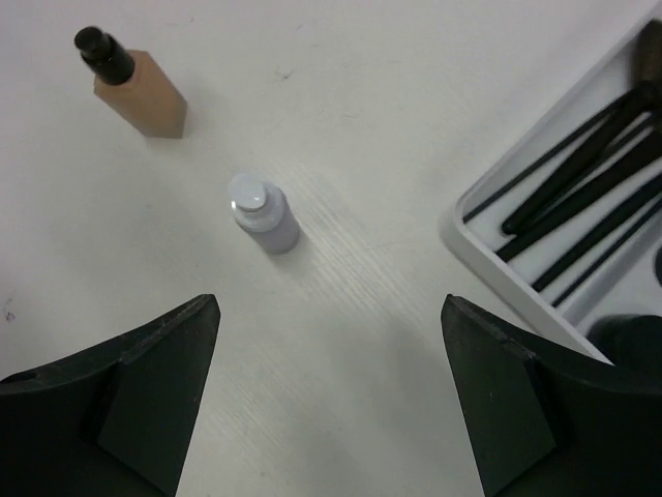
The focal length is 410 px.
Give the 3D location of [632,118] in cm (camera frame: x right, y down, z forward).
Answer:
(21.4, -9.0, 28.3)

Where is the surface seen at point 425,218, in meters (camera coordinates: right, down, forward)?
(0.070, -0.020, 0.291)

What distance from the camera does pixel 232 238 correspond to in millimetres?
296

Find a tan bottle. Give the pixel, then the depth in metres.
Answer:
(141, 95), 0.254 metres

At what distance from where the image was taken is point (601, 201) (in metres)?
0.28

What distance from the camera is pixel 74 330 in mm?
292

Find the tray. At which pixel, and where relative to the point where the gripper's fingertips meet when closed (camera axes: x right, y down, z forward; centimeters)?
(494, 264), offset (10.2, -1.0, 9.8)

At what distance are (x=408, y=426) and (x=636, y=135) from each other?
258 mm

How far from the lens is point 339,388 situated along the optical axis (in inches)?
10.85

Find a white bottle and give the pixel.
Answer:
(264, 223)

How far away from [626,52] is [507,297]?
0.20 meters

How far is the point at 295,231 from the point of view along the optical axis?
0.28 m

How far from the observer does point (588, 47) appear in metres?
0.30

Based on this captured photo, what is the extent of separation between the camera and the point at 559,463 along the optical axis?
0.234 ft

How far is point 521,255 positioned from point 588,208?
0.06 metres

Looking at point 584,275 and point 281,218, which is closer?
point 281,218

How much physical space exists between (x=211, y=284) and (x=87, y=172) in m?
0.13

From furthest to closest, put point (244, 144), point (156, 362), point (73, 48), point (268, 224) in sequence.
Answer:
point (73, 48) → point (244, 144) → point (268, 224) → point (156, 362)

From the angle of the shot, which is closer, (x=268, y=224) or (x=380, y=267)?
(x=268, y=224)

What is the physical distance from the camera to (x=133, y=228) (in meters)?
0.30
